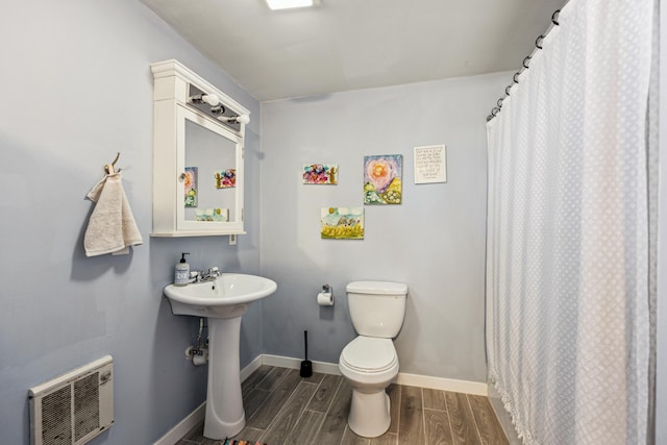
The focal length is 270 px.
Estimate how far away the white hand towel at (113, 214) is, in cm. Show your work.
Edge pixels: (115, 171), (115, 254)
Real size parallel to the image plane ≈ 35.4 cm
Size in the image = 254 − 171 = 83 px
Distance = focal length × real size / size in the image = 270 × 35.4 / 83 = 115.2 cm
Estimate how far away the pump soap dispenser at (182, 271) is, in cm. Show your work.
Edge pixels: (183, 252), (181, 285)
Real size parallel to the image plane ≈ 18.9 cm
Size in the image = √((183 − 181)² + (285 − 252)²) = 33 px
Distance = focal length × real size / size in the image = 270 × 18.9 / 33 = 154.6 cm
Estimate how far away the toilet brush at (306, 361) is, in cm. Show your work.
Edge pixels: (306, 330), (305, 378)
Real size parallel to the image plane ≈ 39.9 cm
Size in the image = √((306 − 305)² + (378 − 330)²) = 48 px
Distance = focal length × real size / size in the image = 270 × 39.9 / 48 = 224.4 cm
